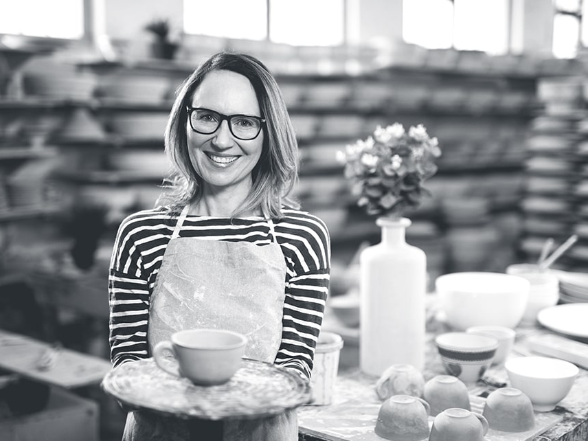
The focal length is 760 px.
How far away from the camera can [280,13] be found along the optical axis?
6.86 m

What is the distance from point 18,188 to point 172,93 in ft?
3.96

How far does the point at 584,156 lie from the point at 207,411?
521cm

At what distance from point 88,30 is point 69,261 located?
6.32 feet

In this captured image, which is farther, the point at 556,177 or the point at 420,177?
the point at 556,177

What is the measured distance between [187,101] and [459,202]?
5.55 meters

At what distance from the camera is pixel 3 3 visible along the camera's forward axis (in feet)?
16.1

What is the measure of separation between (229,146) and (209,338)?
0.45 meters

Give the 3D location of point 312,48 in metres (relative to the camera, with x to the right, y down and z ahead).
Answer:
(0.16, -1.45, 6.37)

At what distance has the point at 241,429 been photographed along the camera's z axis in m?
1.46

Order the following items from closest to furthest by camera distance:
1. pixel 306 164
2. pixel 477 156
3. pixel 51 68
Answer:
1. pixel 51 68
2. pixel 306 164
3. pixel 477 156

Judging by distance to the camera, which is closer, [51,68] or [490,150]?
[51,68]

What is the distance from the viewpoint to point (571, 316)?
2431 millimetres

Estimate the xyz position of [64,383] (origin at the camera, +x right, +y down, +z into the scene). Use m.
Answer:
(-0.90, 0.64, 2.96)

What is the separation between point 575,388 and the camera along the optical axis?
1944 mm

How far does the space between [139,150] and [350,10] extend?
10.5 feet

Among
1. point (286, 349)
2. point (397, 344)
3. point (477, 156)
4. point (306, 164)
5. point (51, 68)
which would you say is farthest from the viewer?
point (477, 156)

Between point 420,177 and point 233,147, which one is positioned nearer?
point 233,147

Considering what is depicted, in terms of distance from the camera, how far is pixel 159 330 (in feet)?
5.10

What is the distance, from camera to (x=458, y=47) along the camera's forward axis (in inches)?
346

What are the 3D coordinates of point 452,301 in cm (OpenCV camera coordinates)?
(47, 24, 227)

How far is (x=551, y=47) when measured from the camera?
9.51 meters

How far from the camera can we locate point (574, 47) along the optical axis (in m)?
9.02
